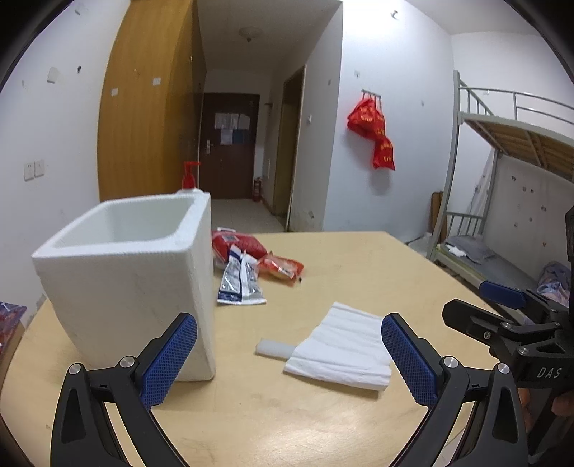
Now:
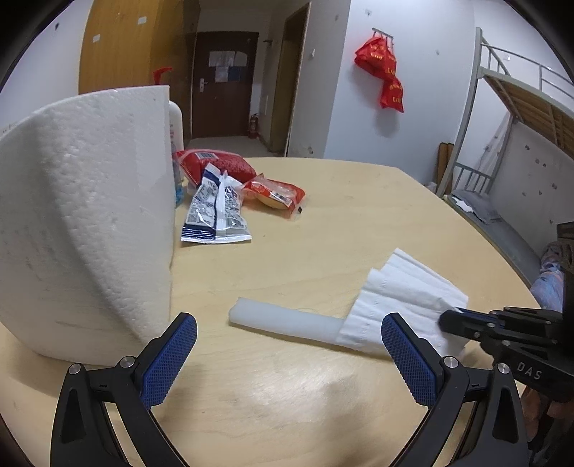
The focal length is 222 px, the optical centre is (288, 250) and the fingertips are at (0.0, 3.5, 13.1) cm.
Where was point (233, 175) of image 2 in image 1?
[250, 253]
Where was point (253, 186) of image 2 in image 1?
[265, 263]
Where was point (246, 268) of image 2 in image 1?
[265, 321]
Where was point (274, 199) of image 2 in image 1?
[281, 273]
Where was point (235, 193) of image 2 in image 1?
[253, 268]
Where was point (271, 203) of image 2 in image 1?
[279, 275]
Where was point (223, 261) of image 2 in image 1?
[248, 317]
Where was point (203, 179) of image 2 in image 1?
[229, 257]
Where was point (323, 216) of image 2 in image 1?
[318, 283]
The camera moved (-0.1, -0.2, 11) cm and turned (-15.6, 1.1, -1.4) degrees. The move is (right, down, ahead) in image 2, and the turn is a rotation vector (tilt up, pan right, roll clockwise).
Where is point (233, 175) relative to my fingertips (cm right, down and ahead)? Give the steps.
In image 1: (250, 253)
Lens distortion: too large to triangulate
Estimated depth ≈ 29.9 cm
Right of the camera ≈ -7.9 cm
Down from the camera ≈ -10.7 cm
From the fingertips = (right, down, depth) - fingertips = (-7.9, -10.7, 29.9) - (0.0, 3.5, 13.1) = (-7.9, -14.2, 16.8) cm
Is that point where the fingertips would close? no
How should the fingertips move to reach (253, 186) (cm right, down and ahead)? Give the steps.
In image 1: (265, 263)
Lens distortion: too large to triangulate
Estimated depth ≈ 27.6 cm
Right of the camera ≈ -4.6 cm
Down from the camera ≈ -8.2 cm
From the fingertips = (right, down, depth) - fingertips = (-4.6, -8.2, 27.6) - (0.0, 3.5, 13.1) = (-4.6, -11.7, 14.5) cm
Is that point where the fingertips would close? no
